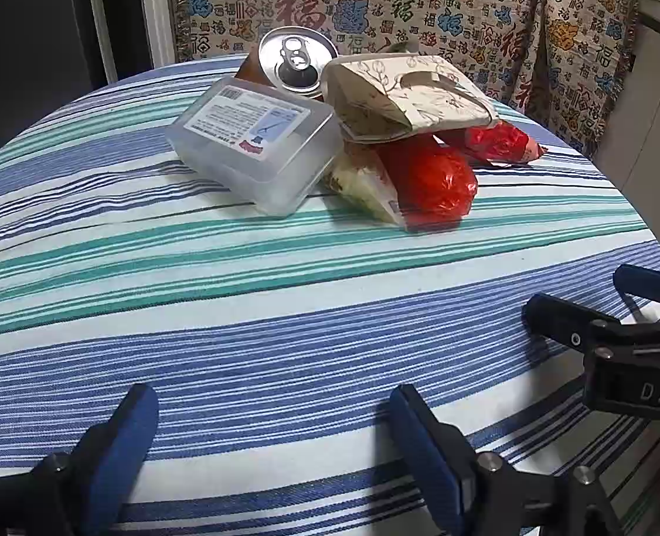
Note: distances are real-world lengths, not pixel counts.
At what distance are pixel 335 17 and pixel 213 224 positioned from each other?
81.7cm

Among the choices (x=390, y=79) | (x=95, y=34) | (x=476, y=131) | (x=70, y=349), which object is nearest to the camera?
(x=70, y=349)

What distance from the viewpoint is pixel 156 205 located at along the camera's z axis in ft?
0.618

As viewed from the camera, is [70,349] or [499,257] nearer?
[70,349]

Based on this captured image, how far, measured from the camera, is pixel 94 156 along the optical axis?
228 millimetres

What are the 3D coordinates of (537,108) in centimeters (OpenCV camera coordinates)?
(63.5, -46.9, 86.0)

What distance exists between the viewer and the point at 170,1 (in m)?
0.611

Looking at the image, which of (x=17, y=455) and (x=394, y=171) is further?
(x=394, y=171)

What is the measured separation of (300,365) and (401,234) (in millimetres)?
95

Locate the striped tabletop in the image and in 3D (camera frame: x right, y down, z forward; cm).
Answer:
[219, 306], at (-4.7, 1.6, 14.8)

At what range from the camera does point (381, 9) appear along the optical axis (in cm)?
72.6

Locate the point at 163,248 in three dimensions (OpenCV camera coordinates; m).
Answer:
(-0.083, -0.011, 0.167)

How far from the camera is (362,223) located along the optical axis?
0.638 ft

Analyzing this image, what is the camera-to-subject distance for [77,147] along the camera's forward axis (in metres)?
0.237

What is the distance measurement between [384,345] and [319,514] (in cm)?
7.1

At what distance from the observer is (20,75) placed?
600 millimetres

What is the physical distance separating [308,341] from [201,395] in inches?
1.87

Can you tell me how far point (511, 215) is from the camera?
22.4cm
